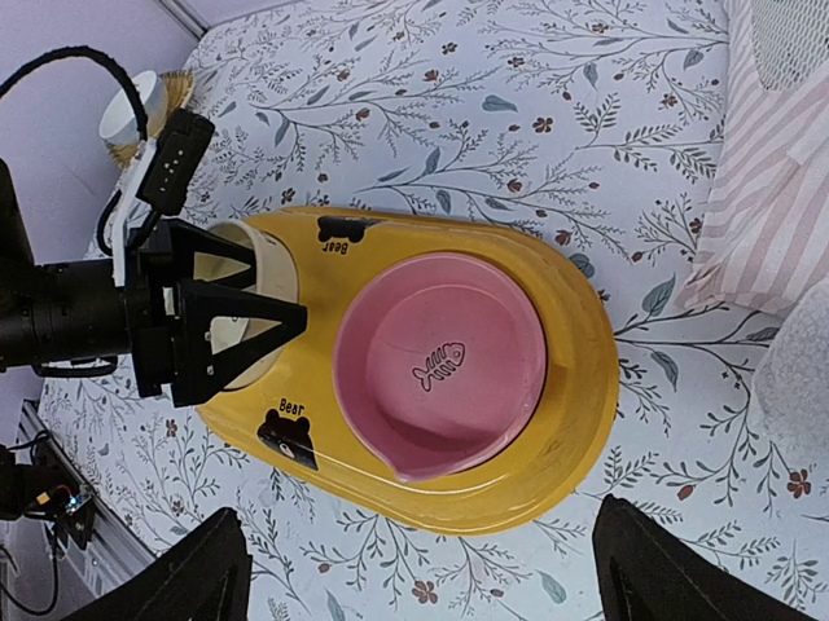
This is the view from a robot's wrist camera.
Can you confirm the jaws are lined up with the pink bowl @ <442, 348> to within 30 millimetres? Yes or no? no
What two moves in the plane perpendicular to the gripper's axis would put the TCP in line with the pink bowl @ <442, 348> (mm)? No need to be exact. 15 right / 53 down
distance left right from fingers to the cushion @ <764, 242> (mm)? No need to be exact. 167 right
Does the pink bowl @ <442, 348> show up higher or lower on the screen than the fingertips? higher
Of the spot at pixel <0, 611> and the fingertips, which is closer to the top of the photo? the fingertips
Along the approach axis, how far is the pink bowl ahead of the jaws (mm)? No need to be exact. 176
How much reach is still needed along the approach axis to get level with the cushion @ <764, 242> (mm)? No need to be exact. 100
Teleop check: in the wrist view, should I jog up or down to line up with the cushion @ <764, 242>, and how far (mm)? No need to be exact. 45 up
